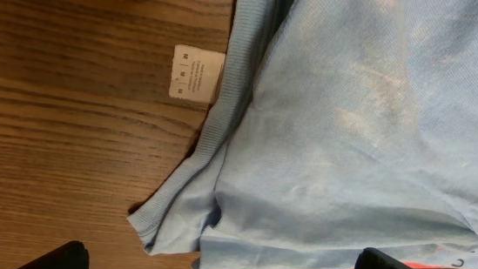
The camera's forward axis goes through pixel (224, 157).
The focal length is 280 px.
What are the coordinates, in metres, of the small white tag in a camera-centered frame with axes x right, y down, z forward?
[-0.012, -0.046, 0.137]
